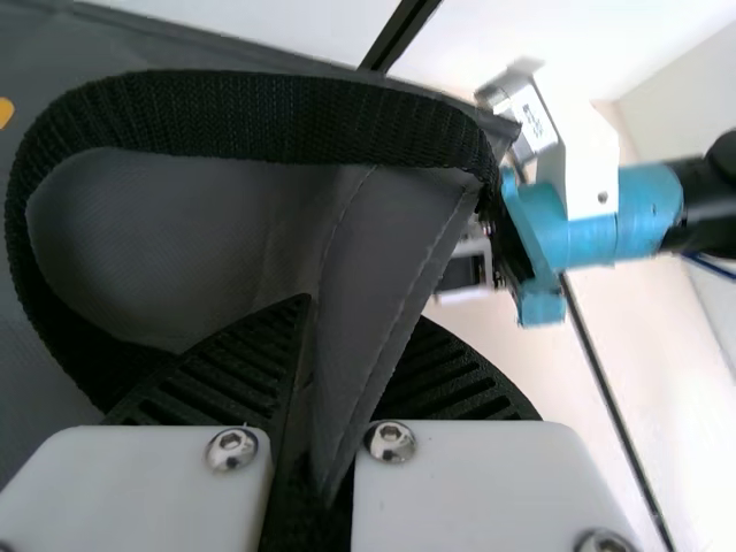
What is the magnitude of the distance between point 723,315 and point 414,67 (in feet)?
1.876

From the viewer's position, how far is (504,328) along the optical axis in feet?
1.514

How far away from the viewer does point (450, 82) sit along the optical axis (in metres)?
0.543

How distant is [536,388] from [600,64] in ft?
1.501

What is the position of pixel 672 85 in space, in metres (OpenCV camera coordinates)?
(0.458, -0.276, 0.668)

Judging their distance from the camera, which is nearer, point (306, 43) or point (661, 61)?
point (306, 43)

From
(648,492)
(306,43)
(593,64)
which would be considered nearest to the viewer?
(306,43)

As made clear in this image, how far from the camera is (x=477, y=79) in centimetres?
55.7

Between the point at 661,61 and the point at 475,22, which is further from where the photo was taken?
the point at 661,61

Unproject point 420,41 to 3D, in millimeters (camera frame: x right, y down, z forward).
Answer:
(53, -231, 455)

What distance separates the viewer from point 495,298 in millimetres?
467

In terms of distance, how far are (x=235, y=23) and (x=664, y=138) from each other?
0.651 meters

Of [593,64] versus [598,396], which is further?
[593,64]

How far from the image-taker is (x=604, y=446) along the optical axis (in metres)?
0.476

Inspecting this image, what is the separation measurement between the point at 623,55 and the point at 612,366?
0.419 metres

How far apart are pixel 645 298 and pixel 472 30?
16.47 inches

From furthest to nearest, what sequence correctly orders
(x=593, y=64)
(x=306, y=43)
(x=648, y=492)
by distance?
(x=593, y=64)
(x=648, y=492)
(x=306, y=43)

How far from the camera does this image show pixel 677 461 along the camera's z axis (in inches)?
20.71

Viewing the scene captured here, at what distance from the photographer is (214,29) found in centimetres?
36.1

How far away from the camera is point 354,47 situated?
43.4 centimetres

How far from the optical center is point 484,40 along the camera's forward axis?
486 millimetres

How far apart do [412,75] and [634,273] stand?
15.76 inches

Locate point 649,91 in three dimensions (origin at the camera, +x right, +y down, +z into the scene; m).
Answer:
(0.440, -0.278, 0.695)
